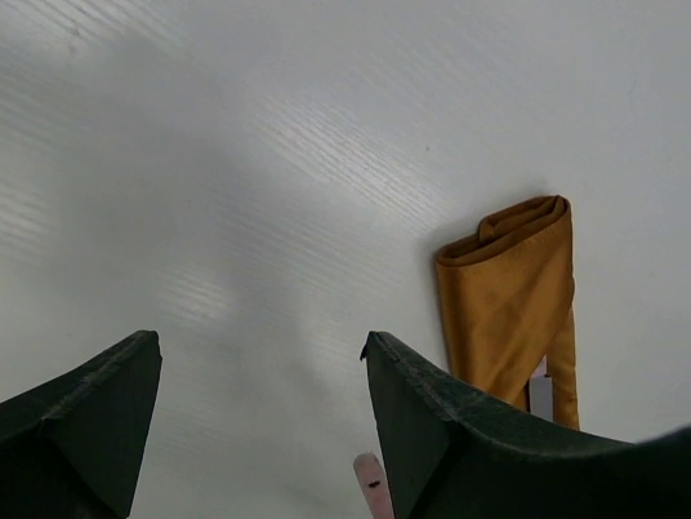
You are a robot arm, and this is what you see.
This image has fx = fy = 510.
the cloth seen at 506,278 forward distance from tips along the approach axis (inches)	4.2
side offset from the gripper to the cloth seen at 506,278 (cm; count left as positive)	-13.7
